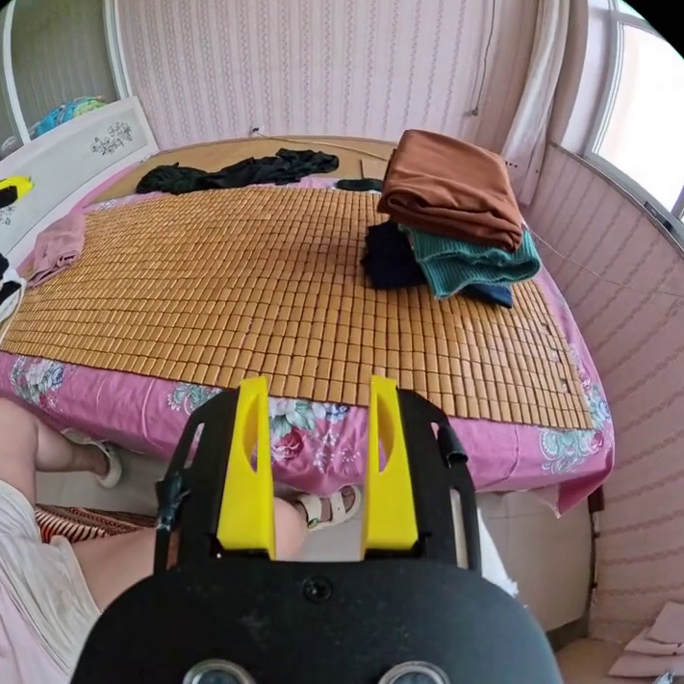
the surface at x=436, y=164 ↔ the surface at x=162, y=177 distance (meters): 1.328
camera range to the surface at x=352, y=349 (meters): 0.520
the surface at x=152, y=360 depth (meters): 0.470
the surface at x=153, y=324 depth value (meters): 0.528
